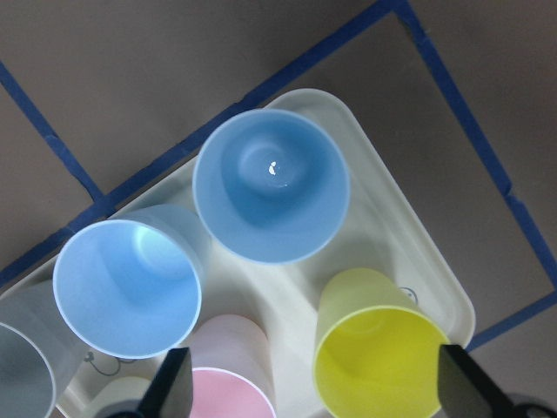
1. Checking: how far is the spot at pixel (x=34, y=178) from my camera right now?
Somewhere near 279 millimetres.
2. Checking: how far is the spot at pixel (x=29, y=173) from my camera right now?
Somewhere near 278 millimetres.
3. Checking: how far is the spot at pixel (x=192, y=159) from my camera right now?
Somewhere near 267 millimetres.
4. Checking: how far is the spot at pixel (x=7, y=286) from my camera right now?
Somewhere near 297 millimetres.
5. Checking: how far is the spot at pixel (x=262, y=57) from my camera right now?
Somewhere near 260 millimetres.
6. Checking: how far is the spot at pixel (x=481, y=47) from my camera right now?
Somewhere near 258 millimetres.
